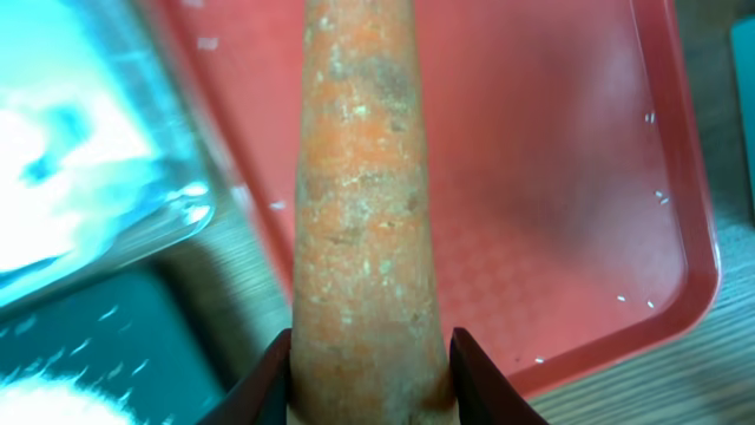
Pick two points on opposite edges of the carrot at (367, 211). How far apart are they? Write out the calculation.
True size ≈ 2.9 cm
Opposite edges: (296, 211), (427, 211)
Size in the image = 427 − 296 = 131 px
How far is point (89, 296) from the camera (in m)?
0.262
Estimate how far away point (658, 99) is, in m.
0.258
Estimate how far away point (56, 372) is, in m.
0.271
